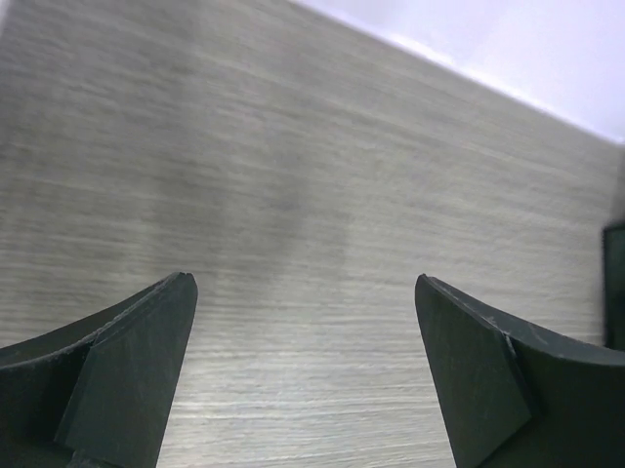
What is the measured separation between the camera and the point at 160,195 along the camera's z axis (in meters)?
0.172

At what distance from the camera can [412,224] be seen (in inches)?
8.94

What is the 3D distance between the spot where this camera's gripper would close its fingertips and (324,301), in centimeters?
6.1

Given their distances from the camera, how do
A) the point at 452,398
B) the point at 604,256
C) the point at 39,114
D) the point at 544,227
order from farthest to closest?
the point at 604,256
the point at 544,227
the point at 39,114
the point at 452,398

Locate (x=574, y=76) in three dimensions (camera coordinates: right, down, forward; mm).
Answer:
(152, -93, 221)

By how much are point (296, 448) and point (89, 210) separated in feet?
0.519

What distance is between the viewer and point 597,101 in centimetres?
24.5

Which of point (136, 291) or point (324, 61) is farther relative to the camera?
point (324, 61)

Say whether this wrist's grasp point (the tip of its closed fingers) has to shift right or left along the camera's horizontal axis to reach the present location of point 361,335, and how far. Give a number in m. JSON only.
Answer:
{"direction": "right", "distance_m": 0.031}

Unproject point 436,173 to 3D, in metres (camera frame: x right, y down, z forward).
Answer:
(0.074, -0.038, 0.232)

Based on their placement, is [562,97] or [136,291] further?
[562,97]

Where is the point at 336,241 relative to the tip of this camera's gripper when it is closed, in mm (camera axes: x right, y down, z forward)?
(16, -15, 59)

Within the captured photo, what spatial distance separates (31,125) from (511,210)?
0.887 ft

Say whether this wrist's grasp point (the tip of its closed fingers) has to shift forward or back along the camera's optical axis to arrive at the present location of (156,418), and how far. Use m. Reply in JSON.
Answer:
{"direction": "back", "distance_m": 0.036}

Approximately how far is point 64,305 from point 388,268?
16.0 cm

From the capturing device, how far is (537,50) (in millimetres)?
203

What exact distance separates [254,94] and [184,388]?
145mm

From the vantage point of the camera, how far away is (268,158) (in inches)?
7.49

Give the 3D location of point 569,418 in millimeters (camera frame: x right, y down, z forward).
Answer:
(43, 31, 63)

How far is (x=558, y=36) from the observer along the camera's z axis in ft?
0.622

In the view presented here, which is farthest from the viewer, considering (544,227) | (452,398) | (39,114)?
(544,227)

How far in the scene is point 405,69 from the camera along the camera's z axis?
220 mm

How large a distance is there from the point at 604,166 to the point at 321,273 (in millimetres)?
254

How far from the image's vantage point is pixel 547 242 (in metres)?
0.275

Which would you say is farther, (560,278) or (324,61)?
(560,278)

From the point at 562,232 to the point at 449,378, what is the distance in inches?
8.80

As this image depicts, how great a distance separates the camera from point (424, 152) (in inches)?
8.97
